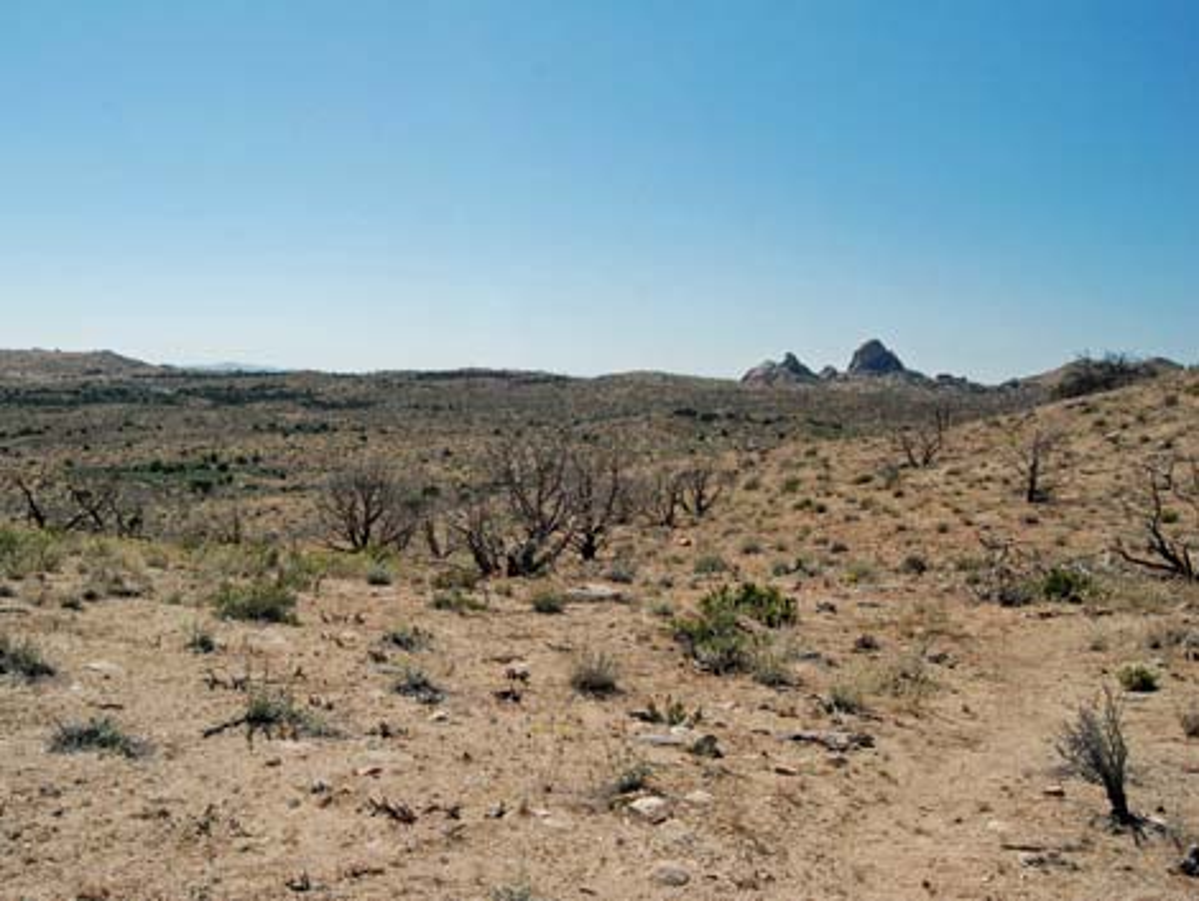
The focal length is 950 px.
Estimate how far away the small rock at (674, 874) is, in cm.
529.7
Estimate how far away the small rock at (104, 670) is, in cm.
816.4
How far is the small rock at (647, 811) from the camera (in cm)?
612.9
